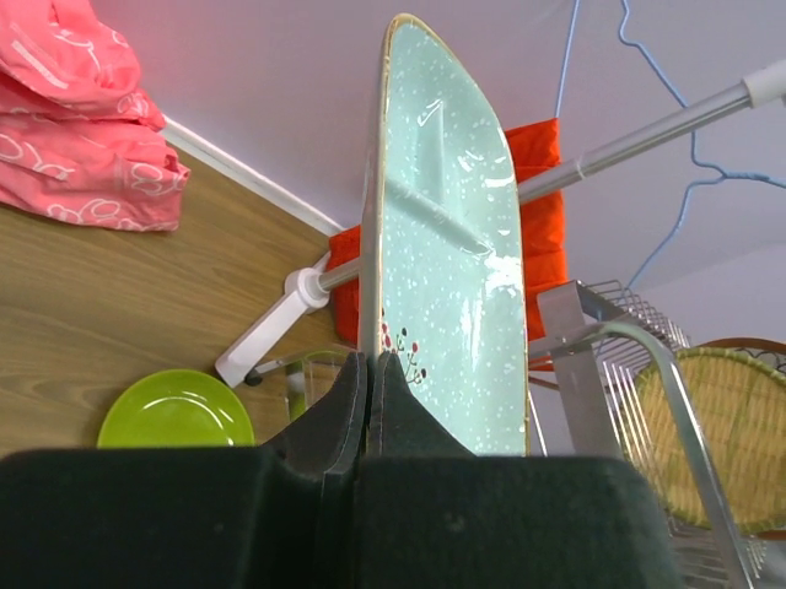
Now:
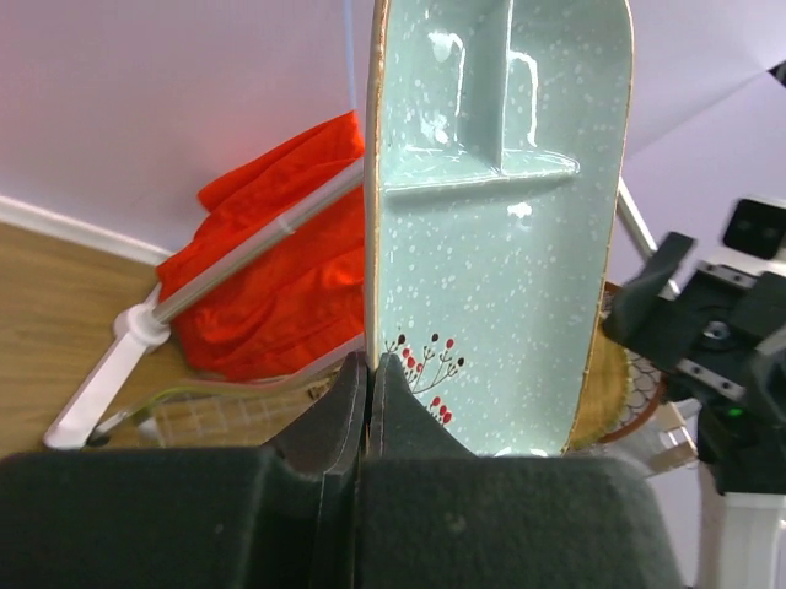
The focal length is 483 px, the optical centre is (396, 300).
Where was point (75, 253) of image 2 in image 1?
[268, 211]
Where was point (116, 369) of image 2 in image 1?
[279, 321]
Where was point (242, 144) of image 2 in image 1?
hidden
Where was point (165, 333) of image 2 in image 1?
[325, 298]
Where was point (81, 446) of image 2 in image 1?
[240, 380]
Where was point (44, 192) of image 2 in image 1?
[258, 154]
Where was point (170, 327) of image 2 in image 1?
[330, 294]
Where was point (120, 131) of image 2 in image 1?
[331, 110]
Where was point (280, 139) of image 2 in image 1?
hidden
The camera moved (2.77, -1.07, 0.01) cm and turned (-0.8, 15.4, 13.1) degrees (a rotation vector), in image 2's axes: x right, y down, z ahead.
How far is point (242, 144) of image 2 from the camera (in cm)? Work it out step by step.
Same point in image 1: hidden, so can't triangulate
Depth by eye ≈ 60.6 cm
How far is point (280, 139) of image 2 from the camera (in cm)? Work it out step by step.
Same point in image 1: hidden, so can't triangulate
Depth by eye ≈ 62.1 cm
